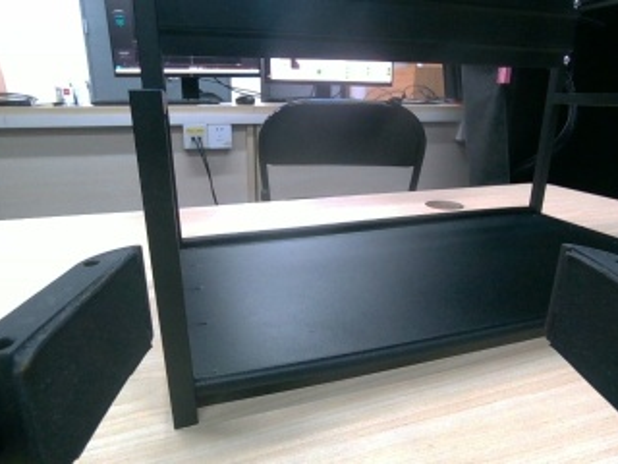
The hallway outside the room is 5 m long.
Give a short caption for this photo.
Empty black shelf in an office
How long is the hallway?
5 m
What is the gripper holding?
The gripper isn't holding anything.
How far away from the viewer does the point at x=570, y=45 sit?
37.3 centimetres
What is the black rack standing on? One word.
Table
Of the point at x=408, y=86 and the point at x=489, y=227, which lies nearer to the camera?
the point at x=489, y=227
In terms of depth, which comes first from the camera: the point at x=190, y=87 or the black chair at x=342, y=145?
the black chair at x=342, y=145
